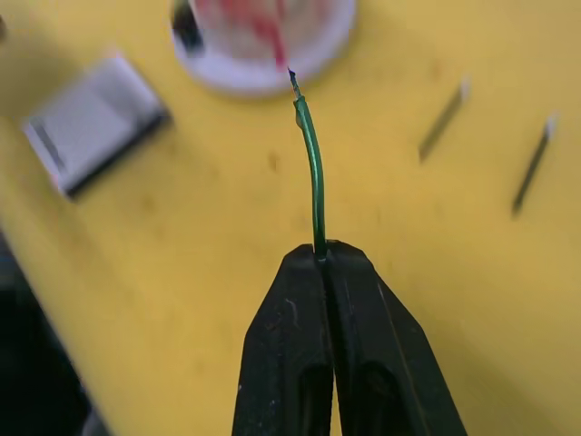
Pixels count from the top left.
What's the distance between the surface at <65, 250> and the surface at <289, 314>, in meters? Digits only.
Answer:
0.202
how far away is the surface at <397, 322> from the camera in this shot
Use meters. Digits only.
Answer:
0.066
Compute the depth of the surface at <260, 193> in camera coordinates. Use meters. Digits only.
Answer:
0.202
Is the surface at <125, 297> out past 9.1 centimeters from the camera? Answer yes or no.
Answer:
Yes
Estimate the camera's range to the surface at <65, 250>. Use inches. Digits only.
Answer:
8.5
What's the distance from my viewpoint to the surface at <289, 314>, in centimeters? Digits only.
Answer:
6.7
